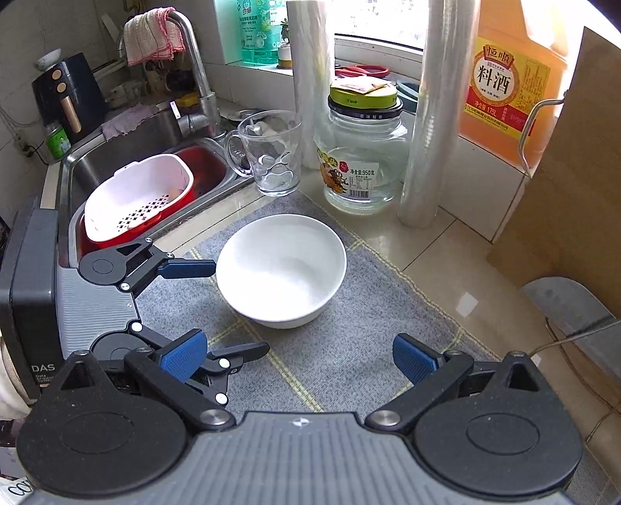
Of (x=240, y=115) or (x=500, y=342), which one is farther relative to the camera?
(x=240, y=115)

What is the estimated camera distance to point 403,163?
0.305m

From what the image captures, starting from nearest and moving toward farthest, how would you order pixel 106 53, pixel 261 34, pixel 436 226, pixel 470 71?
pixel 470 71 < pixel 436 226 < pixel 261 34 < pixel 106 53

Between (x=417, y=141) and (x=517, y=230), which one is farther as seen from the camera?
(x=417, y=141)

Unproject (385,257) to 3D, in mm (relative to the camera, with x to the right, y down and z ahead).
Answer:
(94, -9, 308)

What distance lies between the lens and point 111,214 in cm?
45.9

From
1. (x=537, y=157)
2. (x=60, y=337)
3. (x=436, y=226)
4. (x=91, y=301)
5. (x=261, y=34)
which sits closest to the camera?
(x=60, y=337)

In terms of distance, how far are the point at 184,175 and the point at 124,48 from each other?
13.57 inches

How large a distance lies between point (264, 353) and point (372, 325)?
0.338 ft

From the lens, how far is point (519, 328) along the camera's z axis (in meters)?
0.238

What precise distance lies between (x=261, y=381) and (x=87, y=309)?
0.498 ft

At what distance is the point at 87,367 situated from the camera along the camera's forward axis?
6.8 cm

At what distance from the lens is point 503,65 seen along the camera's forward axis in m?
0.179

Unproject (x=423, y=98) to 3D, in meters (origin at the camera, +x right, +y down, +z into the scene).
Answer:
(0.117, -0.158, 0.224)

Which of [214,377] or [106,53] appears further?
[106,53]

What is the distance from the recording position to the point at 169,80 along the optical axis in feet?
2.233

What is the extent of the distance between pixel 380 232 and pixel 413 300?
100 millimetres

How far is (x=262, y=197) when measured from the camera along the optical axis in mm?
382

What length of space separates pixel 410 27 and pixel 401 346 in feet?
1.660

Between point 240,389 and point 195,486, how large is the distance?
21.1cm

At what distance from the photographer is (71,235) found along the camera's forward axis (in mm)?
401

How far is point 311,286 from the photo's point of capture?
28.9 cm

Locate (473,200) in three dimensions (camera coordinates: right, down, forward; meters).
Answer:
(0.214, -0.080, 0.305)
